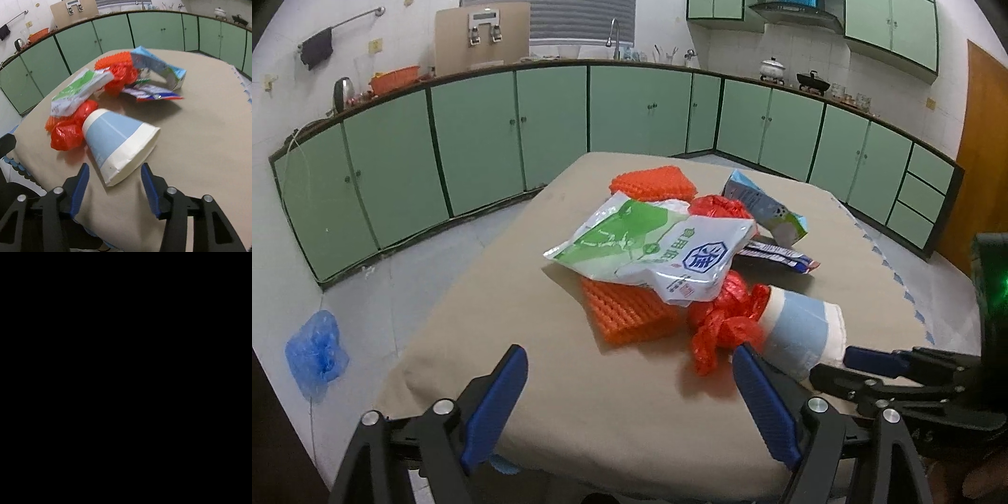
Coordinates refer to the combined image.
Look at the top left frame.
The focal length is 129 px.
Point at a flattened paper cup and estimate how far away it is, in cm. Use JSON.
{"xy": [119, 141], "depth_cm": 12.9}
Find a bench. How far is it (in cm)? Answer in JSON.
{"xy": [208, 127], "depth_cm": 15.8}
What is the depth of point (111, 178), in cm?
12.1
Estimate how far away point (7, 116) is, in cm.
111.4
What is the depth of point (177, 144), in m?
0.157
